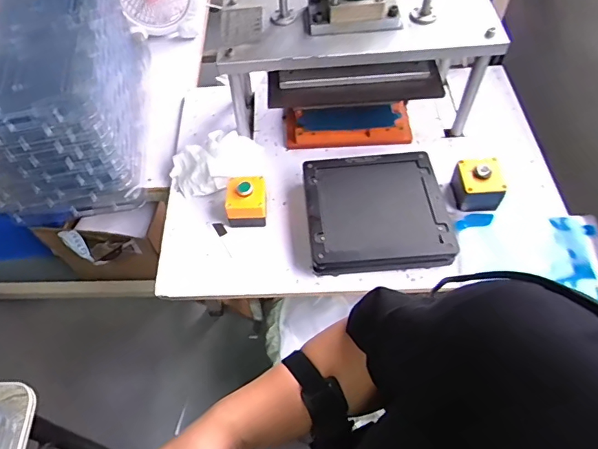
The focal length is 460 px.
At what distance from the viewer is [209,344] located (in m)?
1.434

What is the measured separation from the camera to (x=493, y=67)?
1.154 m

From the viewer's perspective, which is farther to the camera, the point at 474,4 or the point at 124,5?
the point at 124,5

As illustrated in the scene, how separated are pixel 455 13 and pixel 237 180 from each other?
488mm

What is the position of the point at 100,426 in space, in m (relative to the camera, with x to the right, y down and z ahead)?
(-0.640, 0.651, 1.440)

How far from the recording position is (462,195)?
871 millimetres

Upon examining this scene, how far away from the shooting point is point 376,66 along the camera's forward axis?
0.856 m

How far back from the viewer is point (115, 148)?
849 millimetres

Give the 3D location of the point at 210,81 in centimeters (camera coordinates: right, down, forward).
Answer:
(-21.7, -35.1, 112.2)

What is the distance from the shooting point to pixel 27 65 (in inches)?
31.33

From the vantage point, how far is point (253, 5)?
2.886ft

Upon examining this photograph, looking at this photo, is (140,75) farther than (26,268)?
No

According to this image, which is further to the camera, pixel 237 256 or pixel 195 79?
pixel 195 79

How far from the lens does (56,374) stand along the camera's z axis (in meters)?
1.454

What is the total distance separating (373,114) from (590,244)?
0.465 meters

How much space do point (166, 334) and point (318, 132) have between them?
866 millimetres

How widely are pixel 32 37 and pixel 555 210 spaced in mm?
1040

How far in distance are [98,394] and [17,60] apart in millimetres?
1071

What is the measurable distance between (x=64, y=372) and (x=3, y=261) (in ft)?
1.367

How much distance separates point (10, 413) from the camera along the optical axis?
0.653 metres

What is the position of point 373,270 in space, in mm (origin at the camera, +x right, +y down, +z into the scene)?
(123, 77, 788)

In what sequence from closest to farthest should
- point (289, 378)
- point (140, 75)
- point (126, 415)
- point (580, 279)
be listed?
point (289, 378) < point (580, 279) < point (140, 75) < point (126, 415)

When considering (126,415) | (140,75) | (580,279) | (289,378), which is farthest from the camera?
(126,415)
